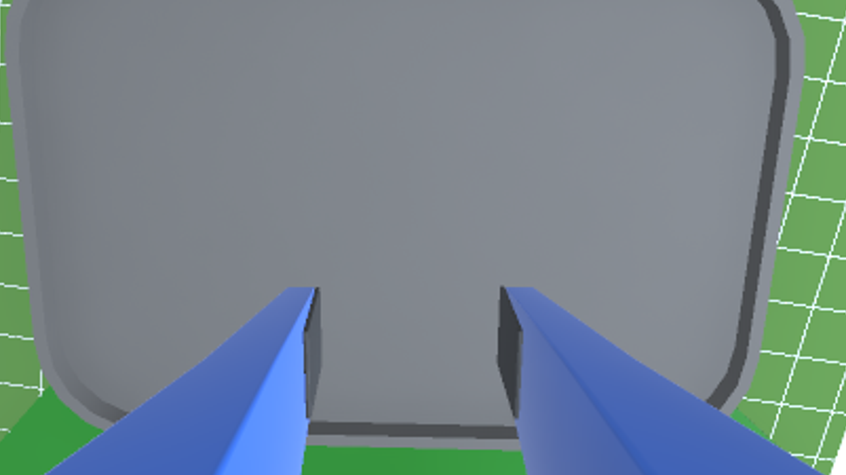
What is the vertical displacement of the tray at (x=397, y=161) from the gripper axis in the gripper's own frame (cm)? 1.1 centimeters up
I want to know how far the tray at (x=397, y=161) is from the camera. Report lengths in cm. 22.1 centimeters
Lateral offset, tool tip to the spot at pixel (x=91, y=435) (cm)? 10.6 centimeters to the left
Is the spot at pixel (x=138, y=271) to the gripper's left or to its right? left
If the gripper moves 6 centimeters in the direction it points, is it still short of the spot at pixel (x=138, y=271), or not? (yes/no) yes
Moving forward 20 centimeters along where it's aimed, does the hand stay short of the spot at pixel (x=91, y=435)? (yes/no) no
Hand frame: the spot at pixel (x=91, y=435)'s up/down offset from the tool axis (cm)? 8.4 centimeters down
